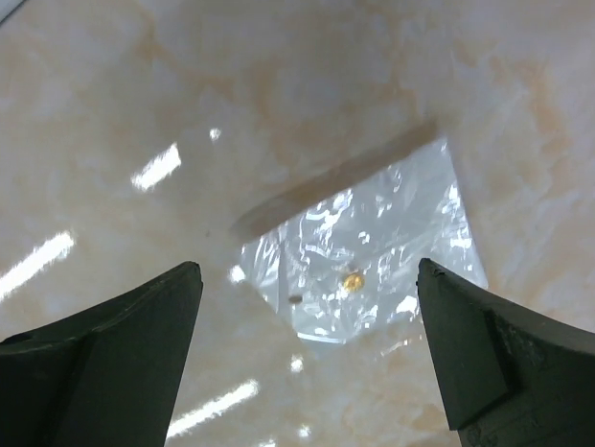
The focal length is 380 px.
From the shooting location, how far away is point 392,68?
5.88 inches

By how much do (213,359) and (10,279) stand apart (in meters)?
0.11

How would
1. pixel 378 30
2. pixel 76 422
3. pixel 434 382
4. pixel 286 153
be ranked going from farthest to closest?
pixel 434 382 > pixel 286 153 > pixel 378 30 > pixel 76 422

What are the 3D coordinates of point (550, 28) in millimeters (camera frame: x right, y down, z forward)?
(102, -78, 147)

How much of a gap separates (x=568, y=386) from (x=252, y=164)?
133mm

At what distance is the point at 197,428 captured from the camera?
0.25m

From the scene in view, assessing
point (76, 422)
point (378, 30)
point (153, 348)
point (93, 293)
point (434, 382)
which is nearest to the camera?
point (76, 422)

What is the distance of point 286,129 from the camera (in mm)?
158

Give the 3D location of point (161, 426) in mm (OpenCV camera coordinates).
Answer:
(-41, 60, 111)

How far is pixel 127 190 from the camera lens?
6.51 inches

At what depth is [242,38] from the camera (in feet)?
0.46

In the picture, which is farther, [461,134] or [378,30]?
[461,134]

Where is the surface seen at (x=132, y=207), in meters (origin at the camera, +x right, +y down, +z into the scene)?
(-0.074, -0.007, 0.170)

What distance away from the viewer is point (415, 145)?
16.6 centimetres

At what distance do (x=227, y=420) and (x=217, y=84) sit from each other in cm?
21.4

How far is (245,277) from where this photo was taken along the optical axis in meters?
0.19

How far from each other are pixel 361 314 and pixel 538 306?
11.1 cm

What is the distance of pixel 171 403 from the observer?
4.71 inches

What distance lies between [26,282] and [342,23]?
0.19 metres

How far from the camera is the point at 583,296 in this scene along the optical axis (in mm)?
224

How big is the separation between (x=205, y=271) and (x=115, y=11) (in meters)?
0.12

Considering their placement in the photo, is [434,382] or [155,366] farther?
[434,382]

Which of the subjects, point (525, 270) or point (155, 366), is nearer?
point (155, 366)
